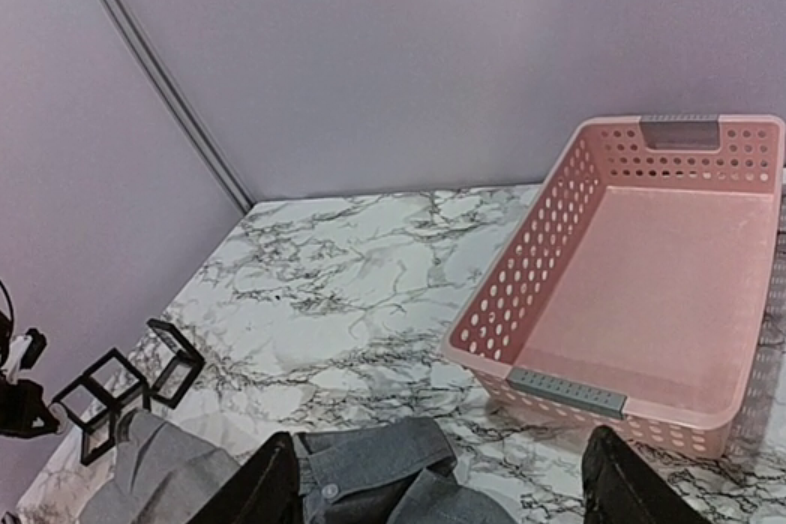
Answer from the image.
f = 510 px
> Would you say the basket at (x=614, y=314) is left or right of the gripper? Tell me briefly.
Hmm, right.
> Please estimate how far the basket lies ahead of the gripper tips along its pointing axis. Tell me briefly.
That'd be 0.262 metres.
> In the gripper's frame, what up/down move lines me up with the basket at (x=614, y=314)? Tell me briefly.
It's 0.175 metres down in the gripper's frame.
